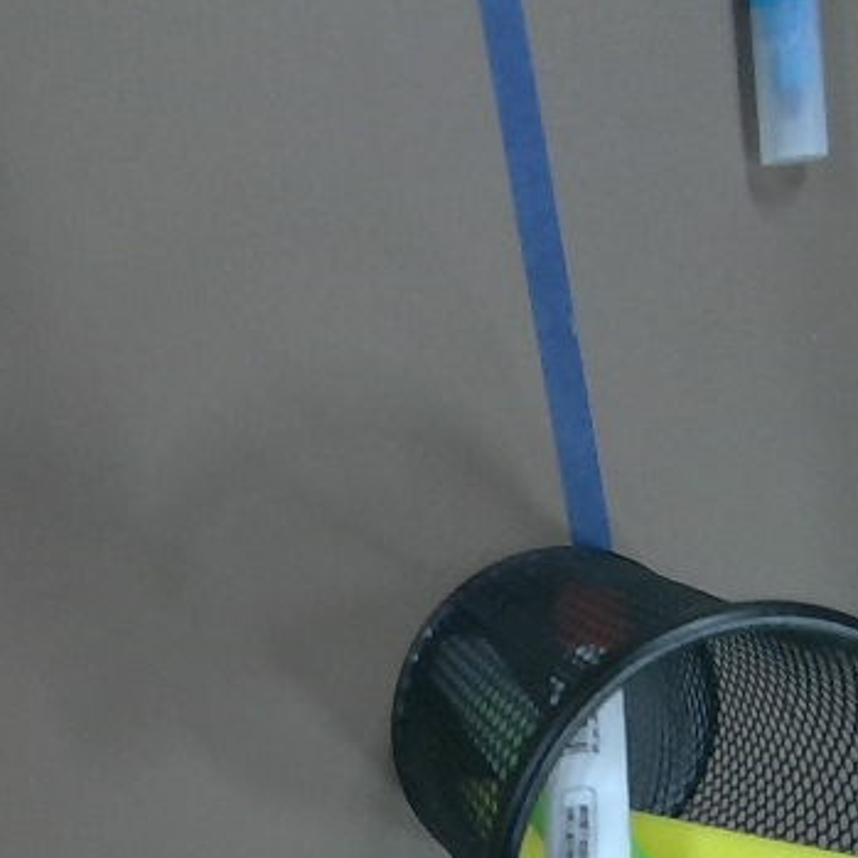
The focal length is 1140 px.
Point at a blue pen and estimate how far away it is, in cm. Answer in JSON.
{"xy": [775, 60], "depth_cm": 26.2}
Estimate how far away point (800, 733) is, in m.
0.25
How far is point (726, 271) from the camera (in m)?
0.27
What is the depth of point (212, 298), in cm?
24.4
